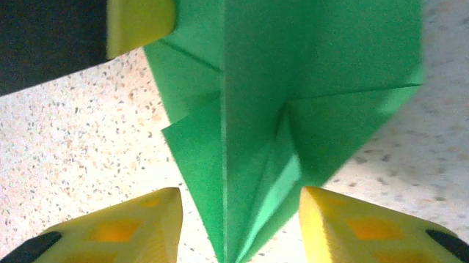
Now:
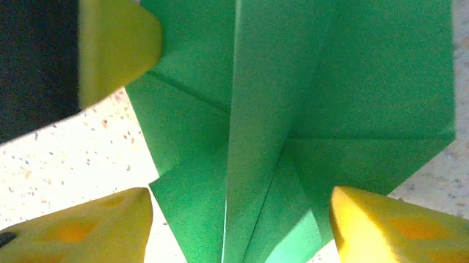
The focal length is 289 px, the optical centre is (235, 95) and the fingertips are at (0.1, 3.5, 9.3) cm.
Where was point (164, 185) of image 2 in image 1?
[176, 132]
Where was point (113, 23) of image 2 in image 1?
out of view
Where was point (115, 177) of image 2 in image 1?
[139, 143]
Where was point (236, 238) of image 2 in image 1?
[239, 187]
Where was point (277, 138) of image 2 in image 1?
[271, 98]
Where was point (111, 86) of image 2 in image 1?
[132, 44]
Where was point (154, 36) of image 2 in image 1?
[167, 9]
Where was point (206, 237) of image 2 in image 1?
[213, 182]
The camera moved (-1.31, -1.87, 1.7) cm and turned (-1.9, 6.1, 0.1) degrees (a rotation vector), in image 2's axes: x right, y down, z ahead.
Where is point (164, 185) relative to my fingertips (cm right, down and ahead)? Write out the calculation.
Same point in image 1: (176, 132)
Lens distortion: small
With the camera's turn undone = (176, 132) rotated by (1.9, -6.1, -0.1) degrees = (143, 123)
Shift in y = 123 - 185 = -62 px
Pixels from centre = 123 - 95 = 28 px
Depth = (focal length × move down - pixels from centre × move ahead) / shift = (289 × (-1.87) - 28 × 1.7) / (-62) = (-540.43 - 47.6) / (-62) = -588.03 / (-62) = 9.5 cm
Right of the camera = (x - centre x) × depth / focal length = (164 - 235) × 9.5 / 289 = -2.3 cm
Down from the camera = (y - centre y) × depth / focal length = (185 - 95) × 9.5 / 289 = 3.0 cm
Offset = (right, down, depth) - fingertips = (-2.3, 3.0, 9.5) - (0.1, 3.5, 9.3) = (-2.4, -0.5, 0.2) cm
Would the fingertips close on that exact spot? maybe
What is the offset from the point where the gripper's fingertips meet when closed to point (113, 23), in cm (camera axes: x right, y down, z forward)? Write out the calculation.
Same point in image 1: out of view, so can't triangulate
Depth ≈ 7.6 cm
Right of the camera = (x - centre x) × depth / focal length = (113 - 235) × 7.6 / 289 = -3.2 cm
Down from the camera = (y - centre y) × depth / focal length = (23 - 95) × 7.6 / 289 = -1.9 cm
Offset = (right, down, depth) - fingertips = (-3.2, -1.9, 7.6) - (0.1, 3.5, 9.3) = (-3.3, -5.4, -1.7) cm
Would the fingertips close on that exact spot? no
